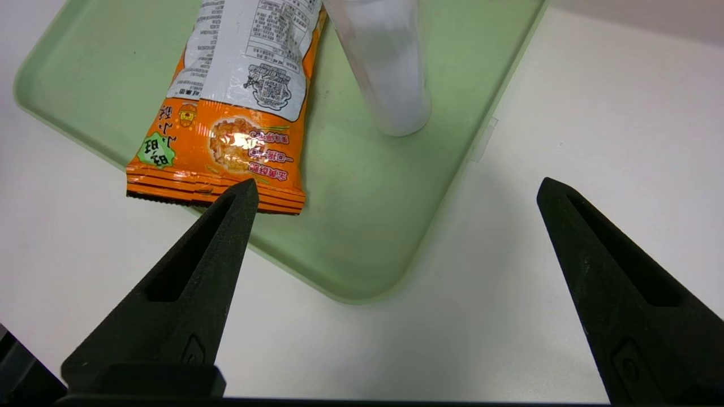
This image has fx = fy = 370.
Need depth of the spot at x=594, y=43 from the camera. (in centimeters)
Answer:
Maybe 22.2 cm.
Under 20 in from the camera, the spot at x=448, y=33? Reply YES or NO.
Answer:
YES.
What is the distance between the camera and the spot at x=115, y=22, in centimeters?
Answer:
The depth is 32.1 cm.
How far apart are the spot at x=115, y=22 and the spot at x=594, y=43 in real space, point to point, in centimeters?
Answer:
Approximately 37.9 cm.
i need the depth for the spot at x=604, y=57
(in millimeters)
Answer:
218 mm, roughly.
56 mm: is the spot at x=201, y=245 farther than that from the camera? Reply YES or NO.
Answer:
YES.
